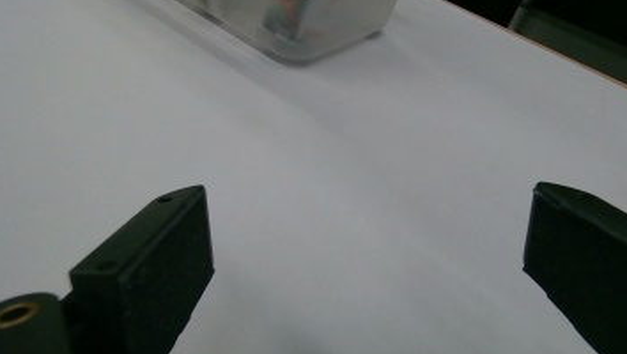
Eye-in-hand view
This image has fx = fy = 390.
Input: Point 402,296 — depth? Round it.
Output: Close to 0.16 m.
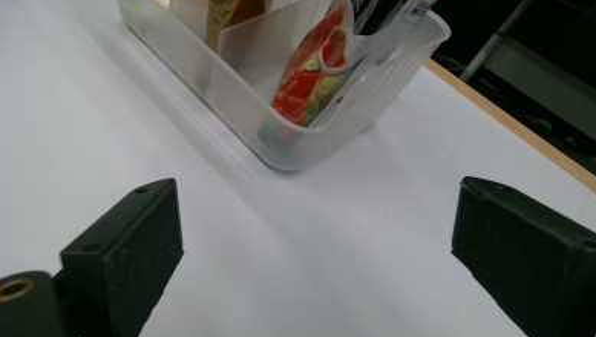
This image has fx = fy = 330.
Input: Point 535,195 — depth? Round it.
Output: Close to 0.30 m.
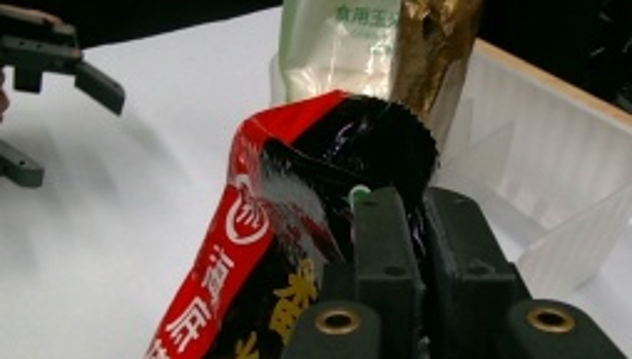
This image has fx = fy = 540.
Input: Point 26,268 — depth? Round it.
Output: Close to 0.36 m.
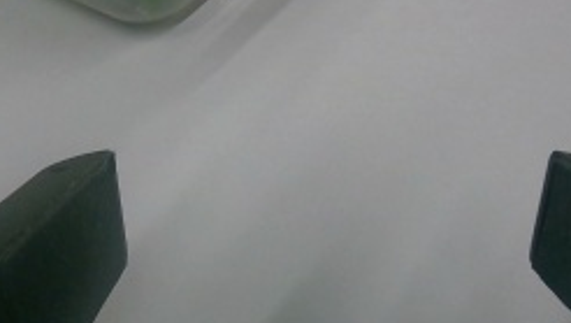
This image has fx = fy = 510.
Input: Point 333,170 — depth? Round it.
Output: Close to 0.16 m.
